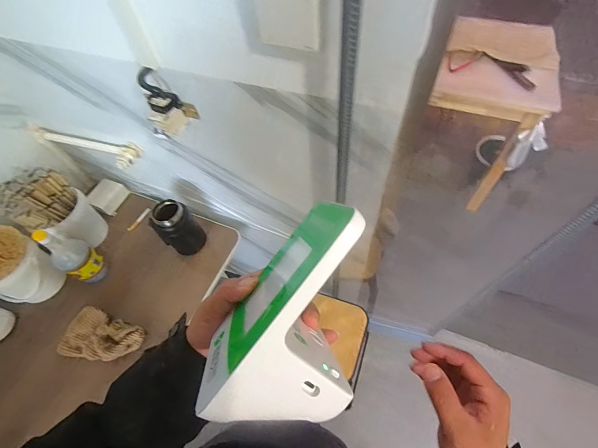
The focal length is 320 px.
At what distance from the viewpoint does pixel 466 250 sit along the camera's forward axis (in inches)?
82.36

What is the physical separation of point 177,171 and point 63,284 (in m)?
0.49

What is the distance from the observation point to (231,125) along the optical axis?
34.80 inches

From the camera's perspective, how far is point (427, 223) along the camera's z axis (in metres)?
2.25

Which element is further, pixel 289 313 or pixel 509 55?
pixel 509 55

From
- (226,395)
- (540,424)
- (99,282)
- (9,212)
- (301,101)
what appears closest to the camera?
(226,395)

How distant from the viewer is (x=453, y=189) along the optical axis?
7.008 ft

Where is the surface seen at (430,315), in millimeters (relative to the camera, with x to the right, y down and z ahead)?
(898, 620, 2146)

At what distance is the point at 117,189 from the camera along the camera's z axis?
1.11 meters

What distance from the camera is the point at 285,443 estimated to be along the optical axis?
411mm

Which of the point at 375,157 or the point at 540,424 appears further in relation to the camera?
the point at 540,424

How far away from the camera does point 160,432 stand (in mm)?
306

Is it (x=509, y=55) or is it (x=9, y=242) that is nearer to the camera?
(x=9, y=242)

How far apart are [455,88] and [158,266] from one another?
137.9cm

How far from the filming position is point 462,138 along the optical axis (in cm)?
206.2

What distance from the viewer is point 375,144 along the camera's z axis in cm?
57.4

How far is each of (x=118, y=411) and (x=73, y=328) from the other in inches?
28.36

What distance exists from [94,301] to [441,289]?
1953 millimetres

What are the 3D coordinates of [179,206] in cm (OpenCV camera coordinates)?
(-31.6, -4.7, 88.2)

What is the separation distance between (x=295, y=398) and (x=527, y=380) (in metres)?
2.04

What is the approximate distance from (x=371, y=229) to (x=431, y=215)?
1611 millimetres

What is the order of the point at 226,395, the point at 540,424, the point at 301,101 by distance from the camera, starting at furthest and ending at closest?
the point at 540,424, the point at 301,101, the point at 226,395

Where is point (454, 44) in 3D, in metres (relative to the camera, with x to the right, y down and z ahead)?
(0.782, -0.898, 1.583)
